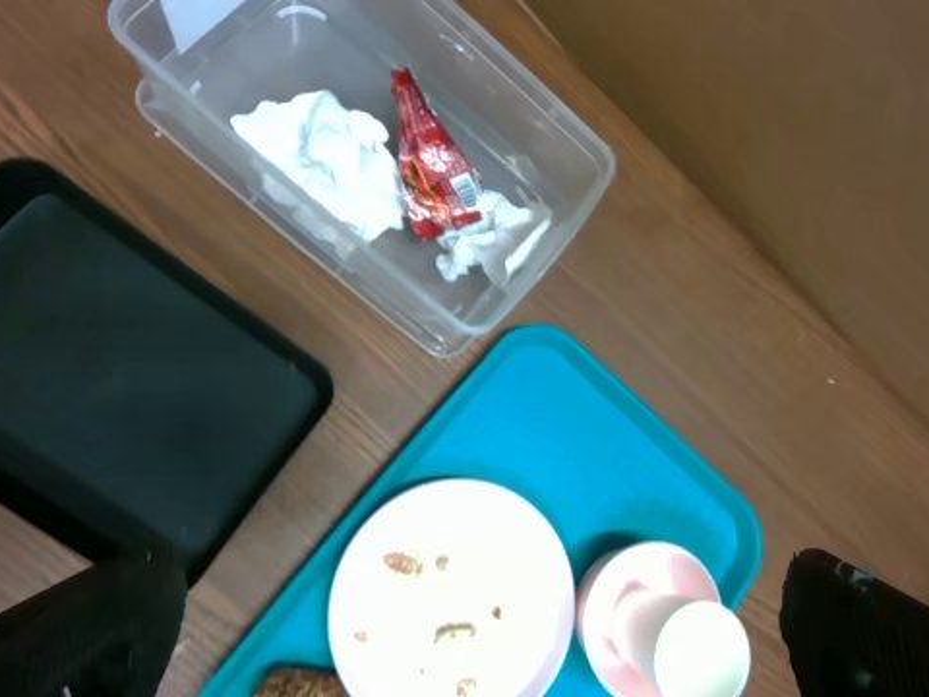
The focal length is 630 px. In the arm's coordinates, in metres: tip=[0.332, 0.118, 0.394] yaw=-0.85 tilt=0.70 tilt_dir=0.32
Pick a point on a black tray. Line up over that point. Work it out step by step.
Black tray: pixel (78, 376)
Where the gripper would land: (318, 486)
Offset right in the picture ≈ -0.166 m
Offset up in the picture ≈ 0.074 m
Picture right, in the arm's axes = (cos(yaw), sin(yaw)) = (cos(-0.85), sin(-0.85)) = (0.660, -0.751)
Picture up, in the arm's axes = (-sin(yaw), cos(yaw)) = (0.751, 0.660)
Move = offset right · picture right + offset up · picture up = -0.166 · (0.660, -0.751) + 0.074 · (0.751, 0.660) = (-0.054, 0.174) m
New position = tip + move = (0.332, 0.118) + (-0.054, 0.174) = (0.278, 0.292) m
Length of the move = √((-0.054)² + 0.174²) = 0.182 m
Lined up to begin with (within 0.02 m)? 0.182 ≥ 0.02, so no
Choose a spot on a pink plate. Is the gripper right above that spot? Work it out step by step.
Pink plate: pixel (653, 568)
Where the gripper would land: (318, 486)
Offset right in the picture ≈ 0.253 m
Offset up in the picture ≈ -0.062 m
Picture right, in the arm's axes = (cos(yaw), sin(yaw)) = (cos(-0.85), sin(-0.85)) = (0.660, -0.751)
Picture up, in the arm's axes = (-sin(yaw), cos(yaw)) = (0.751, 0.660)
Move = offset right · picture right + offset up · picture up = 0.253 · (0.660, -0.751) + (-0.062) · (0.751, 0.660) = (0.120, -0.231) m
New position = tip + move = (0.332, 0.118) + (0.120, -0.231) = (0.452, -0.113) m
Length of the move = √(0.120² + (-0.231)²) = 0.260 m
Lined up (within 0.02 m)? 0.260 ≥ 0.02, so no
